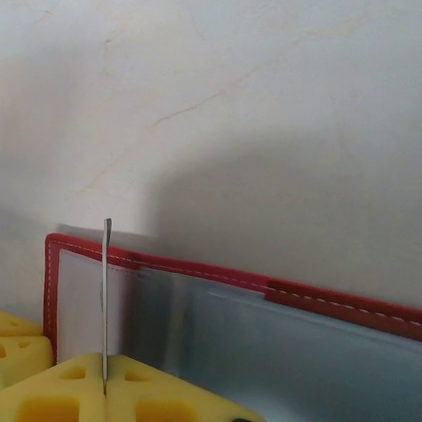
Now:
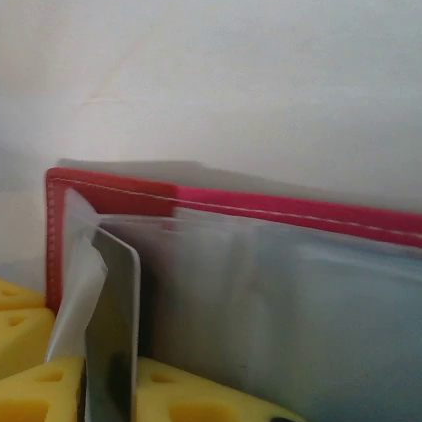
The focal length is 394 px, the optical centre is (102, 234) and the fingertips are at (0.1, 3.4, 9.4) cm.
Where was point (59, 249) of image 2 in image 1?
[55, 293]
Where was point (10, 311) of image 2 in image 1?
[18, 337]
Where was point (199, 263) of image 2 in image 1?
[155, 302]
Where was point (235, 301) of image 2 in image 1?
[177, 329]
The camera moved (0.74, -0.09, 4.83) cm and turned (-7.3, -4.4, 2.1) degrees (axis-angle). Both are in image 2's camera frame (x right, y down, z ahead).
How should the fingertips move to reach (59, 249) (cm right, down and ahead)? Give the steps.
Same point in image 1: (55, 293)
Lens distortion: small
Without the rotation = (55, 293) rotated by (7.3, 4.4, -2.1) degrees = (87, 243)
Shift in x = 87 − 59 = 28 px
Pixels from centre = 87 − 102 = -15 px
Depth = (focal length × move right − pixels from centre × move ahead) ÷ shift = (394 × 0.74 − (-15) × 4.83) ÷ 28 = (291.56 − (-72.45)) ÷ 28 = 364.01 ÷ 28 = 13.0 cm
Right of the camera = (x − centre x) × depth ÷ focal length = (59 − 102) × 13.0 ÷ 394 = -1.4 cm
Down from the camera = (y − centre y) × depth ÷ focal length = (249 − 234) × 13.0 ÷ 394 = 0.5 cm
Offset = (right, down, depth) − fingertips = (-1.4, 0.5, 13.0) − (0.1, 3.4, 9.4) = (-1.5, -2.9, 3.6) cm
Between the fingers? no
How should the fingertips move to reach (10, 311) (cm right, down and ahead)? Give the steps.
Same point in image 1: (18, 337)
Lens distortion: small
Without the rotation = (18, 337) rotated by (7.3, 4.4, -2.1) degrees = (54, 286)
Shift in x = 54 − 10 = 44 px
Pixels from centre = 54 − 102 = -48 px
Depth = (focal length × move right − pixels from centre × move ahead) ÷ shift = (394 × 0.74 − (-48) × 4.83) ÷ 44 = (291.56 − (-231.84)) ÷ 44 = 523.4 ÷ 44 = 11.9 cm
Right of the camera = (x − centre x) × depth ÷ focal length = (10 − 102) × 11.9 ÷ 394 = -2.8 cm
Down from the camera = (y − centre y) × depth ÷ focal length = (311 − 234) × 11.9 ÷ 394 = 2.3 cm
Offset = (right, down, depth) − fingertips = (-2.8, 2.3, 11.9) − (0.1, 3.4, 9.4) = (-2.9, -1.1, 2.5) cm
Between the fingers? no
